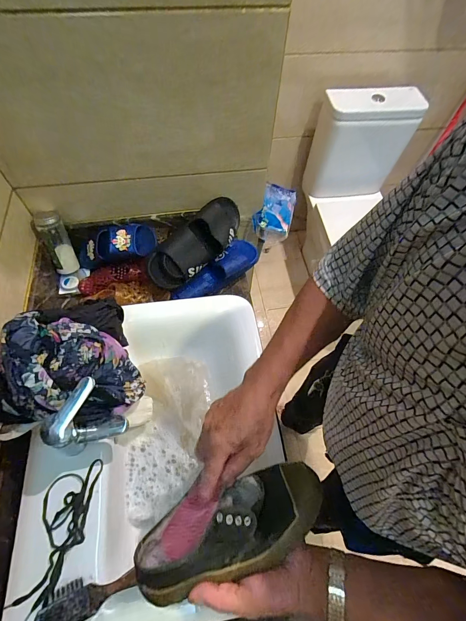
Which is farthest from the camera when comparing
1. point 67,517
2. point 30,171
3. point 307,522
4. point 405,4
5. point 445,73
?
point 445,73

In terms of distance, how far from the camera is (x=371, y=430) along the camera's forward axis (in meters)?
0.328

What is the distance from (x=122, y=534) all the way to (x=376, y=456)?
49.5cm

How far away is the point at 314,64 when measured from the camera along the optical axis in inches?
44.63

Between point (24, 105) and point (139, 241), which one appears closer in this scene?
point (24, 105)

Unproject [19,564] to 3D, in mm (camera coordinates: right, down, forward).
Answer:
(-332, 395, 483)

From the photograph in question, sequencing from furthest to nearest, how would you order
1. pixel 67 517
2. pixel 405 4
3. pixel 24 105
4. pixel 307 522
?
1. pixel 405 4
2. pixel 24 105
3. pixel 67 517
4. pixel 307 522

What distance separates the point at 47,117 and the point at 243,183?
449mm

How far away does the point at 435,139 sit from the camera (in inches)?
63.31

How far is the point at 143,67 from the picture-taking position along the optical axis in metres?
0.576

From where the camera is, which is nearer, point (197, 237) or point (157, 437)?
point (157, 437)

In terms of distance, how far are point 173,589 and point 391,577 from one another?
247 millimetres

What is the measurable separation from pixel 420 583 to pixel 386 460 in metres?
0.143

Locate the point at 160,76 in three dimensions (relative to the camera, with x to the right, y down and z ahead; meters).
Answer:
(-0.139, -0.450, 0.596)

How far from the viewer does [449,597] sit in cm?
31.7

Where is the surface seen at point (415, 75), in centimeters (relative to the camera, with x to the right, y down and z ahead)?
(77.2, -99.2, 131.0)

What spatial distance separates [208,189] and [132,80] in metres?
0.280

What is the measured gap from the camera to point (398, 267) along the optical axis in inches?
12.51

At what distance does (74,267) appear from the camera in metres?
0.834

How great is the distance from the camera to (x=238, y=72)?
0.624 metres

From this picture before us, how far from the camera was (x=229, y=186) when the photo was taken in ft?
2.675

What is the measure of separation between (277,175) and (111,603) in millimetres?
1642

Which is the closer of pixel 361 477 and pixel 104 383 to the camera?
pixel 361 477
